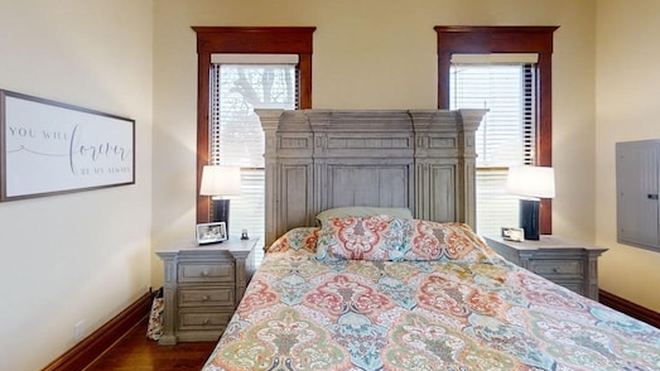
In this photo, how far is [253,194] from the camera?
312cm

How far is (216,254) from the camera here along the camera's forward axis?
8.39 feet

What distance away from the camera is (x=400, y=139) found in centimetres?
299

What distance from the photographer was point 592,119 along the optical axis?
327 centimetres

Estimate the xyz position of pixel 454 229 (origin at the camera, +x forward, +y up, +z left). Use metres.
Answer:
(2.56, -0.32, -0.91)

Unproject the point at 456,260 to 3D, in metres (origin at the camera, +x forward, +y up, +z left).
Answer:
(2.31, -0.51, -0.84)

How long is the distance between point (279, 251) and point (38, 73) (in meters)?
1.79

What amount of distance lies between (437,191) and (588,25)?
6.84 feet

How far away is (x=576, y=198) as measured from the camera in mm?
3252

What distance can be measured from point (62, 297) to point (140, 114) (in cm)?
158

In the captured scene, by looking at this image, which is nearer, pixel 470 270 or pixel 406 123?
pixel 470 270

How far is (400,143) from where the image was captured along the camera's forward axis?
118 inches

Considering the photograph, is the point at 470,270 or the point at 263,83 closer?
the point at 470,270

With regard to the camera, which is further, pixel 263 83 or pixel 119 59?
pixel 263 83

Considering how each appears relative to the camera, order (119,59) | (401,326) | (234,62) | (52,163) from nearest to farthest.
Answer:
(401,326), (52,163), (119,59), (234,62)

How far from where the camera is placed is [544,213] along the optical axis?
3.22m

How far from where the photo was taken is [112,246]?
2472 millimetres

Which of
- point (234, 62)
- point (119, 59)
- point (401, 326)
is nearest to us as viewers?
point (401, 326)

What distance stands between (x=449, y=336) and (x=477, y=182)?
225 cm

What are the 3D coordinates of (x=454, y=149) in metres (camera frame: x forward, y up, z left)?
(3.01, 0.30, -1.07)

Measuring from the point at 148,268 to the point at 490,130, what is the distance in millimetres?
3353

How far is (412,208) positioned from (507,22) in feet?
6.26

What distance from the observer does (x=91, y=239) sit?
87.9 inches
